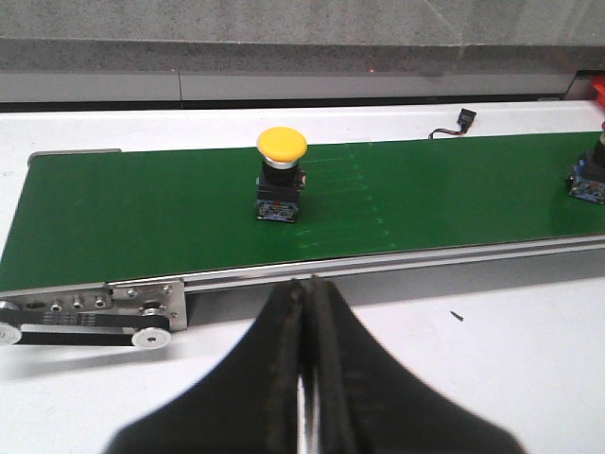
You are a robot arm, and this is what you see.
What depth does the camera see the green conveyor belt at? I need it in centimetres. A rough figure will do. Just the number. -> 38
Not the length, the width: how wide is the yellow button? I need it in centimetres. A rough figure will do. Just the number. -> 4
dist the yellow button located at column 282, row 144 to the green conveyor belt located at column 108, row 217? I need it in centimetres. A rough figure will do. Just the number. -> 16
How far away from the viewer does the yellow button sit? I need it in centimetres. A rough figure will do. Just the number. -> 35
